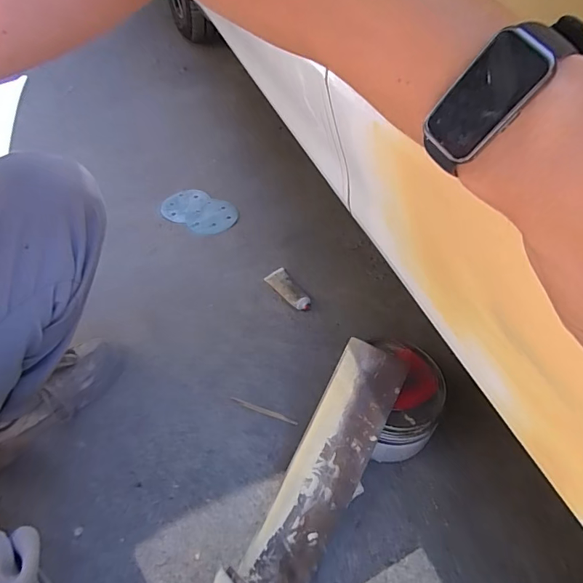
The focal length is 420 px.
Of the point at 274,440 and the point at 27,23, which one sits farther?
the point at 274,440

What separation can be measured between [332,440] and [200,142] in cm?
83.7

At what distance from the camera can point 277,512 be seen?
535 millimetres

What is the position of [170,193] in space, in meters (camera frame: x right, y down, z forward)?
(-0.279, -0.227, 0.969)

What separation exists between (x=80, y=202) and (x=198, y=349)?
38.9 cm

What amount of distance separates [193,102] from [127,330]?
2.501 ft

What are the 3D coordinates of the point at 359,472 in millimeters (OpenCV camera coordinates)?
(84, 223, 523)

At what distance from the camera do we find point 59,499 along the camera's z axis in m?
0.575

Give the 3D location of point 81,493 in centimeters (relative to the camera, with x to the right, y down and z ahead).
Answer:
(-28.9, 27.8, 57.9)

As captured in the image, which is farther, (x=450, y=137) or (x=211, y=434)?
(x=211, y=434)

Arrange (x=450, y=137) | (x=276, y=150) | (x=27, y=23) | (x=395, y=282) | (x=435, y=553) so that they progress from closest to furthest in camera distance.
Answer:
(x=450, y=137) < (x=27, y=23) < (x=435, y=553) < (x=395, y=282) < (x=276, y=150)

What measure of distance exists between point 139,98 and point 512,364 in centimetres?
127.0

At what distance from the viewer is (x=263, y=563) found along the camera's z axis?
20.37 inches

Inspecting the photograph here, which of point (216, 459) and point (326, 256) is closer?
point (216, 459)

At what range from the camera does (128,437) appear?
2.062 feet

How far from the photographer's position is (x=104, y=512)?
1.857 feet

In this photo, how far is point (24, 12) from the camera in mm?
188

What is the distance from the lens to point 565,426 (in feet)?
0.898

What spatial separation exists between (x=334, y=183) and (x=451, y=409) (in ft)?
1.378

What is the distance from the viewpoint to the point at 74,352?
652mm

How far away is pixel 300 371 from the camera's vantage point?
2.313ft

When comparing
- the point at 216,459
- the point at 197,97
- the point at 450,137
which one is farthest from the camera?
the point at 197,97

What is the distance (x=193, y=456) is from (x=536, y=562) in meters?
0.462
